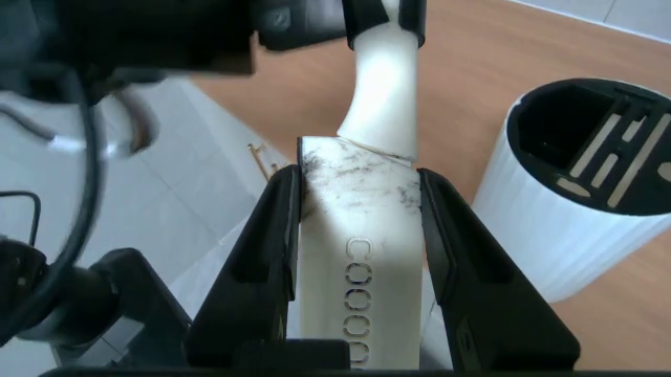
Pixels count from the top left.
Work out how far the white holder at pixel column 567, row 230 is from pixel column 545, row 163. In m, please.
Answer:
0.058 meters
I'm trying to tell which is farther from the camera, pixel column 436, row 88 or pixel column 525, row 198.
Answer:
Pixel column 436, row 88
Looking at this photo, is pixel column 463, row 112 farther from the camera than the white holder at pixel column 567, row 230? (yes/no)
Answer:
Yes
